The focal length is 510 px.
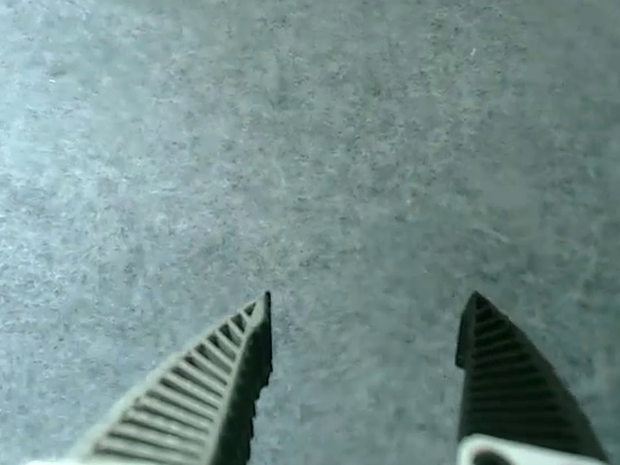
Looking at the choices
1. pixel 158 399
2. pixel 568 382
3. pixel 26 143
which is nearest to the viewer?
pixel 158 399

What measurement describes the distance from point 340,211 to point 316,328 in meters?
0.059

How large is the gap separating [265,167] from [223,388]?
18.9cm

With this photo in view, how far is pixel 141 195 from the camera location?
28.1 cm

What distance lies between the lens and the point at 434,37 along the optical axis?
273mm

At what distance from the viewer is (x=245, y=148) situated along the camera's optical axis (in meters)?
0.277

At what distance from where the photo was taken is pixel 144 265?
0.268 meters

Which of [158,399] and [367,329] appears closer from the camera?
[158,399]

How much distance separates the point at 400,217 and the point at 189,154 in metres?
0.121

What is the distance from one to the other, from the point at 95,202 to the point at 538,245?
0.231 metres

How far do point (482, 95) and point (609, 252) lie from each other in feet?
0.317

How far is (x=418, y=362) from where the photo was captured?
233 millimetres

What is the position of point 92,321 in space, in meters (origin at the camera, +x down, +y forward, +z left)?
(0.045, 0.265, 0.111)

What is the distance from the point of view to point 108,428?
84 millimetres

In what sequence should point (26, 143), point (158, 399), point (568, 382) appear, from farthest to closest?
1. point (26, 143)
2. point (568, 382)
3. point (158, 399)

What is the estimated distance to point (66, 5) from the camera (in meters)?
0.332

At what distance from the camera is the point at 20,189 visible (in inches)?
11.55

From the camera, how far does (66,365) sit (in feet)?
0.859

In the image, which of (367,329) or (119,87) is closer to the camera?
(367,329)

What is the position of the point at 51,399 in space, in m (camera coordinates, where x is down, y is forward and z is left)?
(0.083, 0.259, 0.128)

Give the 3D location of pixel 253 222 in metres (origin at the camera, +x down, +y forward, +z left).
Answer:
(-0.005, 0.265, 0.029)

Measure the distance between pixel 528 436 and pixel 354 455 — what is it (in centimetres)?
16.4
